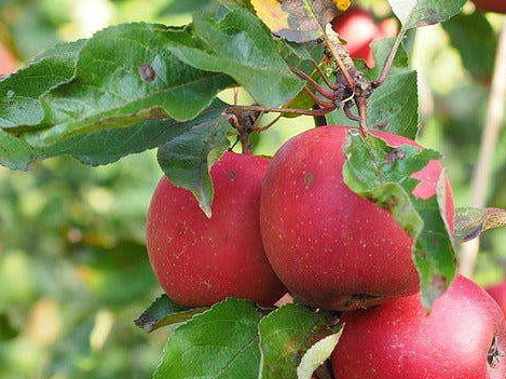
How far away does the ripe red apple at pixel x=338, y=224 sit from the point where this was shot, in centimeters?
72.2 cm.
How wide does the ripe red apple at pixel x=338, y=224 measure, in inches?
2.8 in.
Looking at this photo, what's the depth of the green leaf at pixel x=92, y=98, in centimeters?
72.3 cm.
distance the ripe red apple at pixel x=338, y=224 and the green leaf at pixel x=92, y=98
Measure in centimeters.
10.0 cm.
